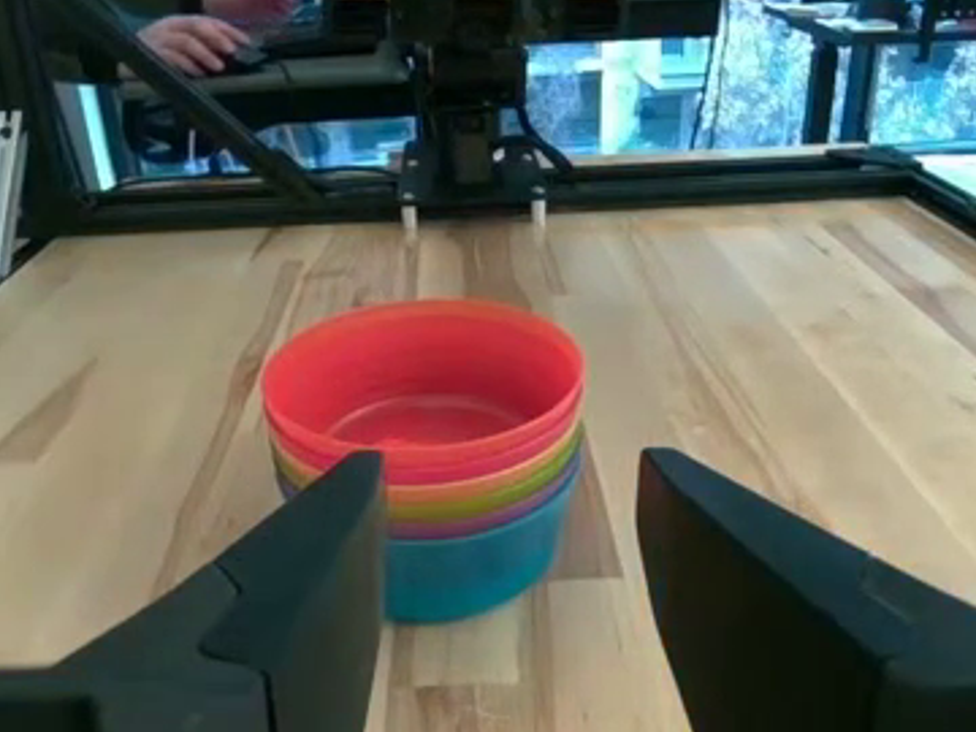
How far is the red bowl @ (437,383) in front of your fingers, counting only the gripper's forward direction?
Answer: about 25.1cm
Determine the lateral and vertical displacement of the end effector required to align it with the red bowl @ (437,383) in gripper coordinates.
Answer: left by 1.2cm, down by 9.7cm
